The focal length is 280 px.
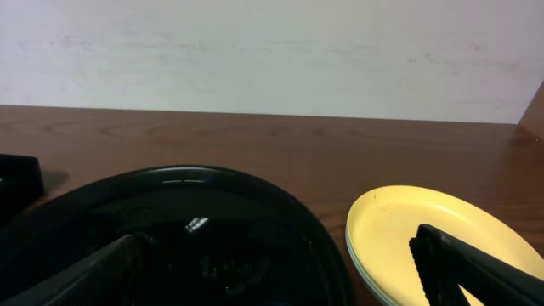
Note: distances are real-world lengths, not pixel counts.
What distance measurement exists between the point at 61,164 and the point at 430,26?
2.258 ft

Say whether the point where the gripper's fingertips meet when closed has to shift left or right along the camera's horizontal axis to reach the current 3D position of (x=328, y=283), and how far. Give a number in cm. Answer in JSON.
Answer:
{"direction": "right", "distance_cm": 5.6}

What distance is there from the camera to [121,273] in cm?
8.5

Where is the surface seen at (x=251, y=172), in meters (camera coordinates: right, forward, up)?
(-0.028, 0.424, -0.032)

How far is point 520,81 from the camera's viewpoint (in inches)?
22.59

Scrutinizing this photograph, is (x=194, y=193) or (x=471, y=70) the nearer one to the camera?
(x=194, y=193)

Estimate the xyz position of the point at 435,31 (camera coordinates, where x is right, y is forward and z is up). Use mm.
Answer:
(320, 526, 231)

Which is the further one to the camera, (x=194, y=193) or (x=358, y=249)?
(x=194, y=193)

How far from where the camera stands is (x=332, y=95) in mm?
593

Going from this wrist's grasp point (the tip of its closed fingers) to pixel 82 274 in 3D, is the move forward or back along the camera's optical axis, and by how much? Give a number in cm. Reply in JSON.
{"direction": "back", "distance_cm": 2.7}

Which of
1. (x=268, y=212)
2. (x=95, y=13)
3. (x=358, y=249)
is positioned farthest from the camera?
(x=95, y=13)

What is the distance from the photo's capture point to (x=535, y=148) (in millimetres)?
528

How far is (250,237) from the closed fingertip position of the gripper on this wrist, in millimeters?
223

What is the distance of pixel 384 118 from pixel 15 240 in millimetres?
645

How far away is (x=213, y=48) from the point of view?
21.31 inches

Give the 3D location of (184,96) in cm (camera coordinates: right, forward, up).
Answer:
(-18.2, 59.3, 11.9)

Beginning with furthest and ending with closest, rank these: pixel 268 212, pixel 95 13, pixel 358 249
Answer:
pixel 95 13
pixel 268 212
pixel 358 249

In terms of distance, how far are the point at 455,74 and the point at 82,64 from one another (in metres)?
0.769

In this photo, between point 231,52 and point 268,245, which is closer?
point 268,245

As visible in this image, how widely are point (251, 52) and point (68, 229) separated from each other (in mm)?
416

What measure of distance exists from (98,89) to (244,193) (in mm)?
439

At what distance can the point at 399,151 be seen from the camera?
49.9 cm

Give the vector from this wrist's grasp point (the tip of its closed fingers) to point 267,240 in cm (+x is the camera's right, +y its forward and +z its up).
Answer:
(-0.2, 21.0, -6.4)

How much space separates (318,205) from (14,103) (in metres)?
0.697

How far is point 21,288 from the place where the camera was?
248 millimetres

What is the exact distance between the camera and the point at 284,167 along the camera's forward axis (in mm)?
442

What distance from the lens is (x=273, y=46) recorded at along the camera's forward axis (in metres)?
0.539
